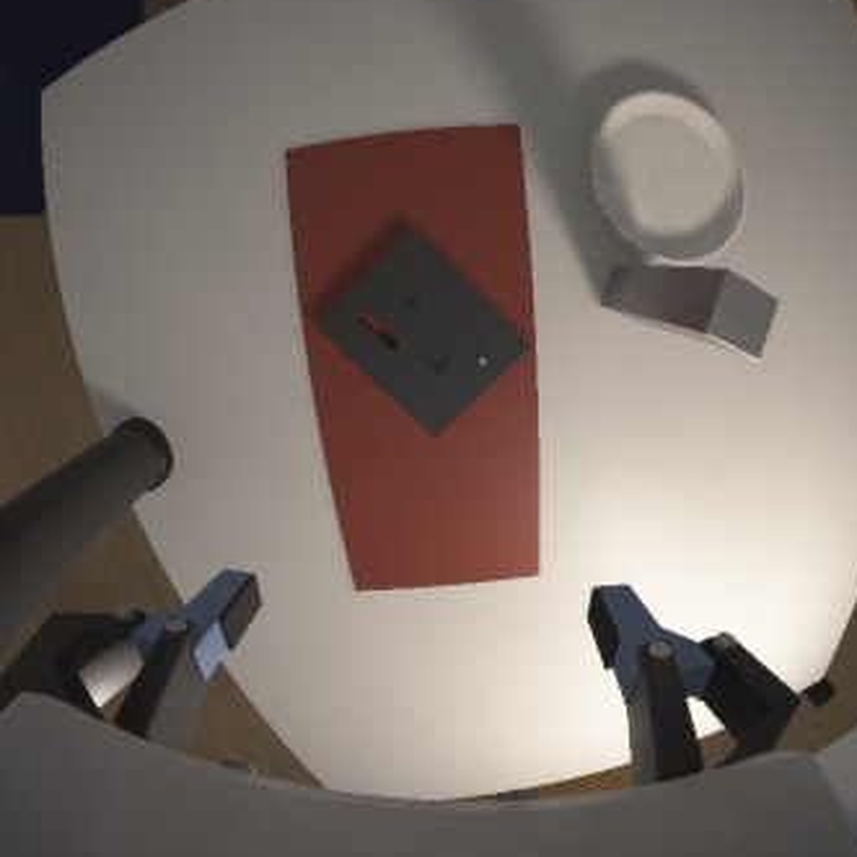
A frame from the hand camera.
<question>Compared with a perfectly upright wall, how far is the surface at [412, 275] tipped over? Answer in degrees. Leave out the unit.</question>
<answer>90</answer>
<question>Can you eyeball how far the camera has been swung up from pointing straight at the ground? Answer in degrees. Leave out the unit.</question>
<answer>20</answer>
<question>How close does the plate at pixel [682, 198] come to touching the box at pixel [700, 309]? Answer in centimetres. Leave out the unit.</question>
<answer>2</answer>
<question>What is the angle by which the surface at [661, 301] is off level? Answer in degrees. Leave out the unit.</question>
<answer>90</answer>
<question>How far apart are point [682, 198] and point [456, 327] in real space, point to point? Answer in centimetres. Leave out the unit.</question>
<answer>28</answer>
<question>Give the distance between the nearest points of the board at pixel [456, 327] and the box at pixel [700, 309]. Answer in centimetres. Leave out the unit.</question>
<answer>8</answer>
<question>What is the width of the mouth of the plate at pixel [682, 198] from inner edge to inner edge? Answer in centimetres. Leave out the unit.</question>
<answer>18</answer>
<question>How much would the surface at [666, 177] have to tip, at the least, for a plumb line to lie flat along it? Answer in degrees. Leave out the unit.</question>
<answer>90</answer>
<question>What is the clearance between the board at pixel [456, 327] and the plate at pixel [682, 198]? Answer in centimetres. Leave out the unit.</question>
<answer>14</answer>
